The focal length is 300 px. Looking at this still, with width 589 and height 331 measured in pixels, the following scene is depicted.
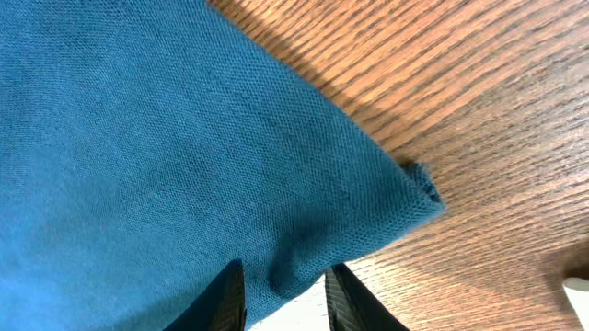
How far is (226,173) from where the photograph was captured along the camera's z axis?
0.105 m

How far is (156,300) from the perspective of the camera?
13.9 cm

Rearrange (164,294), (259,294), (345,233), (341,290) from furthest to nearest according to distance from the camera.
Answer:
1. (164,294)
2. (259,294)
3. (345,233)
4. (341,290)

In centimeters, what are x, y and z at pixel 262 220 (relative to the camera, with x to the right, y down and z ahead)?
(-1.0, 2.0, 10.7)

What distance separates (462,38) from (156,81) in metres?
0.093

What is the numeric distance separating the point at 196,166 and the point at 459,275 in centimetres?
9.8

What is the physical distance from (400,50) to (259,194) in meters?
0.063

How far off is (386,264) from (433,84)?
0.206 feet

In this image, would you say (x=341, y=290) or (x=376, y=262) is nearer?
(x=341, y=290)

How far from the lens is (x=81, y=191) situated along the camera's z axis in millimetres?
127

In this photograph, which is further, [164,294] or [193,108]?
[164,294]

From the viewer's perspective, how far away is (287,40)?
0.299ft

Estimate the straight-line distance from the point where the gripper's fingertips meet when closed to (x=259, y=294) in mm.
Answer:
29

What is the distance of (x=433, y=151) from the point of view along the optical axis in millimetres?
89

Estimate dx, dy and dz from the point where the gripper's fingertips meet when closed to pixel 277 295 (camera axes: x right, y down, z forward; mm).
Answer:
(-5, 15, 18)

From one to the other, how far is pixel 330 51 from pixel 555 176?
0.237 ft

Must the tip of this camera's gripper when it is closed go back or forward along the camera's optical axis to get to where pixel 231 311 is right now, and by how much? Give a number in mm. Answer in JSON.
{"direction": "back", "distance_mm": 20}

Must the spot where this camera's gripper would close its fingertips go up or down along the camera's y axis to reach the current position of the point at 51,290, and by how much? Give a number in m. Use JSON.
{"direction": "down", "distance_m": 0.033}

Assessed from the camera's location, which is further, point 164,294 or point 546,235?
point 164,294

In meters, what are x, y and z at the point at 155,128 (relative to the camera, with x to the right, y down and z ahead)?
(-0.049, -0.013, 0.107)

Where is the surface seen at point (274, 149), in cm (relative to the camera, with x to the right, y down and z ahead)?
(-0.6, -0.5, 9.7)

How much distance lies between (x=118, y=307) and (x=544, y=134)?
0.623 feet

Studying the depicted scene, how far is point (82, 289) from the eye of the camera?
153 millimetres

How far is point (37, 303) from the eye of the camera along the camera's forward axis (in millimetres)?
170

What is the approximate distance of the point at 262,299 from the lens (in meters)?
0.116

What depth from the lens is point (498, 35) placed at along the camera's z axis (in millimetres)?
76

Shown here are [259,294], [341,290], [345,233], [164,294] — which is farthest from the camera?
[164,294]
